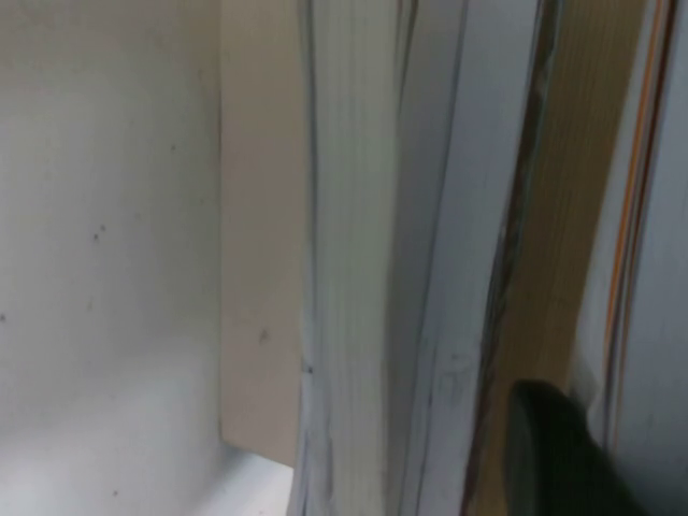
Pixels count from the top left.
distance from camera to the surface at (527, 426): 97 millimetres
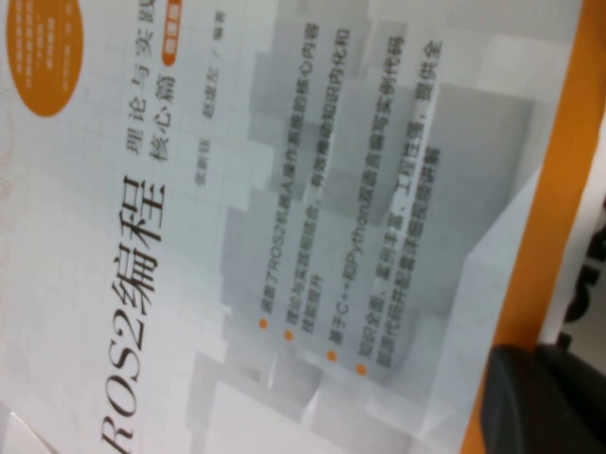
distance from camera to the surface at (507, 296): 118 millimetres
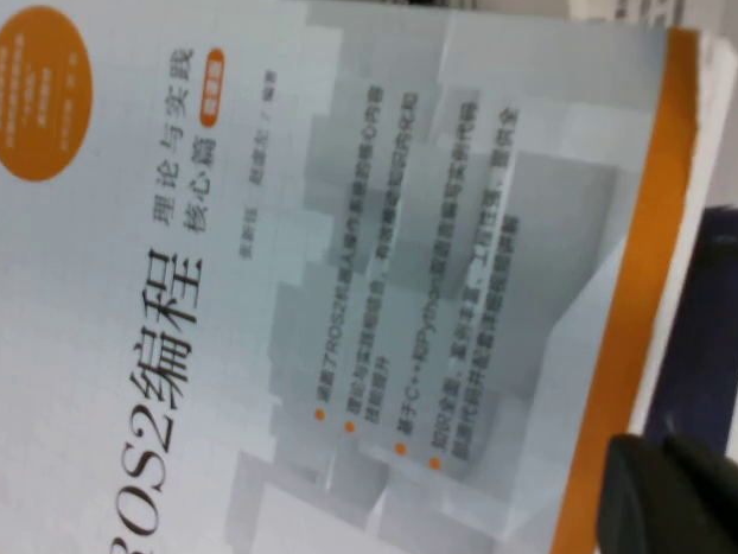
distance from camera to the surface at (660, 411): 200 millimetres
